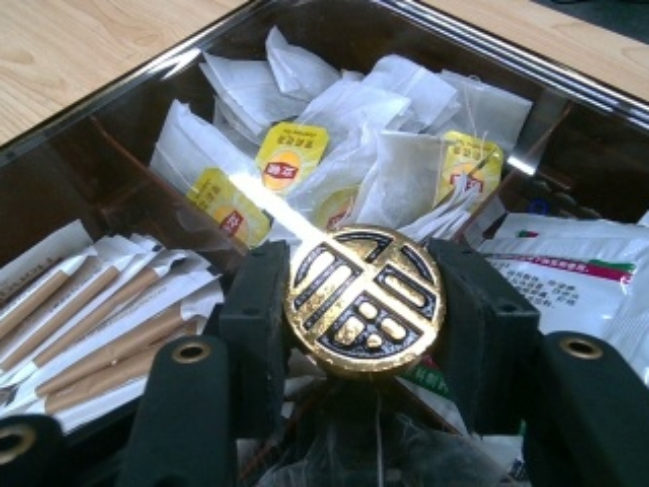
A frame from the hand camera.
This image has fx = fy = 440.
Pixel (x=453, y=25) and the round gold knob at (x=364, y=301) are 13.8cm apart.
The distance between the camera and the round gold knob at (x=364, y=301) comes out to 8.9cm.
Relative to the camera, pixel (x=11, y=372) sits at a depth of 12.8cm.
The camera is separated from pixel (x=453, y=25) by 17.5cm.
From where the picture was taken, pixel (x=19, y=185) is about 14.6cm away.
